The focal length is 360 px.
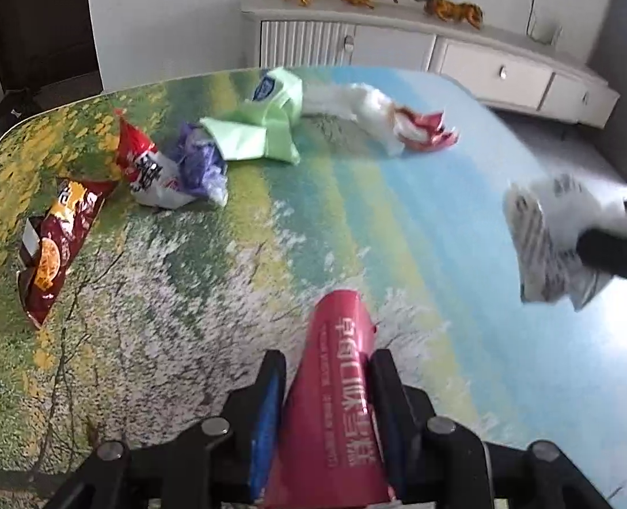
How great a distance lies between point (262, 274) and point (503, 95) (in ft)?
4.748

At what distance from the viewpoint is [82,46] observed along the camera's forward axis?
54.56 inches

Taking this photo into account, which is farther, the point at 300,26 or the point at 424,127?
the point at 300,26

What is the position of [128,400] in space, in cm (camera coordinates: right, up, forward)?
(-8.6, -6.6, 13.6)

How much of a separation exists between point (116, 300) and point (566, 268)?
0.219 meters

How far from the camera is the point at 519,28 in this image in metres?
1.207

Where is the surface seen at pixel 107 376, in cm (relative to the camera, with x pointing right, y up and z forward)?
(-10.0, -5.7, 14.2)

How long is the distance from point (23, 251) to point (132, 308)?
85 millimetres

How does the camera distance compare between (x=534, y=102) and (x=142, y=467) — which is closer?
(x=142, y=467)

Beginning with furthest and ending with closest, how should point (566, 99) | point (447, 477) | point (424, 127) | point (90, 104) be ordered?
point (566, 99) > point (90, 104) > point (424, 127) > point (447, 477)

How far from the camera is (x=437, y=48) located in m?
1.012

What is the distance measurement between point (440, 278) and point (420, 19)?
1155mm

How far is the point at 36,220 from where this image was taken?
0.171 meters

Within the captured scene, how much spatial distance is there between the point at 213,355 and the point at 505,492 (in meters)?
0.133

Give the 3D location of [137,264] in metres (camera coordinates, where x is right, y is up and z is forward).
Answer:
(-0.101, -0.005, 0.185)

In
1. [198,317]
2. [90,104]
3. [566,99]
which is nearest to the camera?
[198,317]

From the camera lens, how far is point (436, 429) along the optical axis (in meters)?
0.071

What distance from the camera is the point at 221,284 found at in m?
0.181

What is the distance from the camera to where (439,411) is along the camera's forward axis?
14.3 cm

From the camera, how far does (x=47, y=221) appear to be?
15.9cm

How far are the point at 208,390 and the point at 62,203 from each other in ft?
0.454

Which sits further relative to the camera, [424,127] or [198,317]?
[424,127]

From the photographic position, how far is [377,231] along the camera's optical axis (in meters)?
0.213
